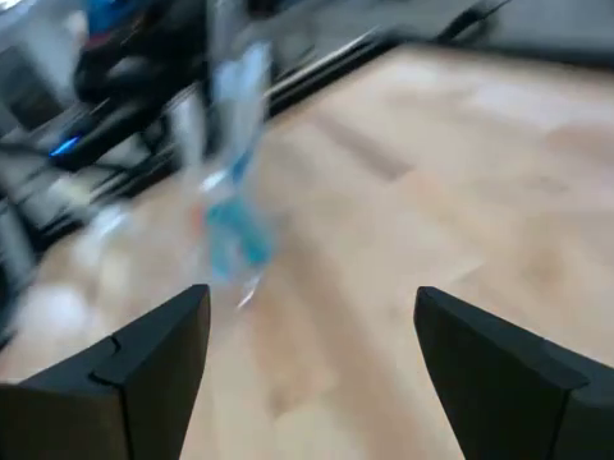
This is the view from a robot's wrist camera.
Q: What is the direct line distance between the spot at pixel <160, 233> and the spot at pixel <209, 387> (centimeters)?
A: 29.4cm
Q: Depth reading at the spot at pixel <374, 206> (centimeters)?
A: 39.8cm
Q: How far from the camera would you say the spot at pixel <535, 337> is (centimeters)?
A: 7.9cm
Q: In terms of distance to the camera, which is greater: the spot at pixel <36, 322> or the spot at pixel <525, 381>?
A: the spot at pixel <36, 322>
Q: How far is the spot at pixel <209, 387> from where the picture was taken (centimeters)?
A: 30.4cm
